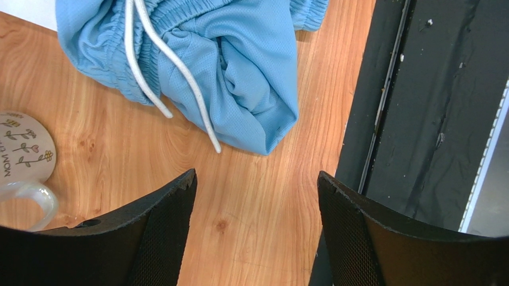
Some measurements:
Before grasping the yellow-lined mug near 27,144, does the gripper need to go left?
Yes

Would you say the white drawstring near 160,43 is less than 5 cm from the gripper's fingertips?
No

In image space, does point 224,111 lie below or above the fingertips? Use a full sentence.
In the photo, point 224,111 is above the fingertips.

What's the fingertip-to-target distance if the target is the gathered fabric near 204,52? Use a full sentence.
From the end effector fingertips to the gathered fabric near 204,52 it is 11.4 cm.

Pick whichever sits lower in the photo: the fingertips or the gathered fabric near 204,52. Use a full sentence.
The fingertips are lower in the photo.

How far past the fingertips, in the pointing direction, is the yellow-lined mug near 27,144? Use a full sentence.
The remaining forward travel before the fingers are even with the yellow-lined mug near 27,144 is 7.0 cm.

